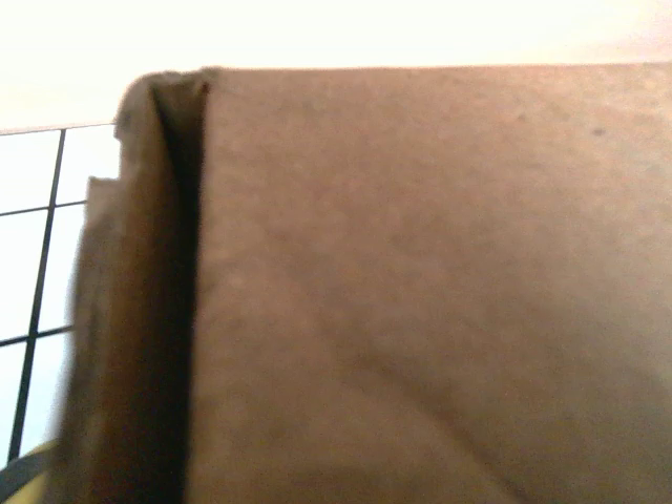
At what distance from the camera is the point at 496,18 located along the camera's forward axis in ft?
1.400

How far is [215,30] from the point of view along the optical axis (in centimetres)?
34.6

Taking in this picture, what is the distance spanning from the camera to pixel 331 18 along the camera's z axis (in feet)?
1.215

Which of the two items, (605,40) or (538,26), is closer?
(538,26)

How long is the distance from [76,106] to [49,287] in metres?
0.201

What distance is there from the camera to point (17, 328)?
197mm

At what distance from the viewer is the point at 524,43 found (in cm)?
45.9

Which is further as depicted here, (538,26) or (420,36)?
(538,26)

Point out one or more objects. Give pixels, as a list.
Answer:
- box (420, 294)

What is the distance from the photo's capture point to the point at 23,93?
12.89 inches

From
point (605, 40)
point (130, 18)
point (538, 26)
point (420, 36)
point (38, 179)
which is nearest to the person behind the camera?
point (38, 179)

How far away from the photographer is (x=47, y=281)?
0.218 metres

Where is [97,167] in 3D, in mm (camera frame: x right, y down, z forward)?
(-166, -61, 289)

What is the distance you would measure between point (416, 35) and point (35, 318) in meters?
0.396

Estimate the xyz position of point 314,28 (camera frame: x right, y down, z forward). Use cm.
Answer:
(-1.8, -20.3, 37.1)

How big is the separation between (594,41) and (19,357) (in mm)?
624

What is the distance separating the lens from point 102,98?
13.67 inches

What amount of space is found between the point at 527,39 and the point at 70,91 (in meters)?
0.459
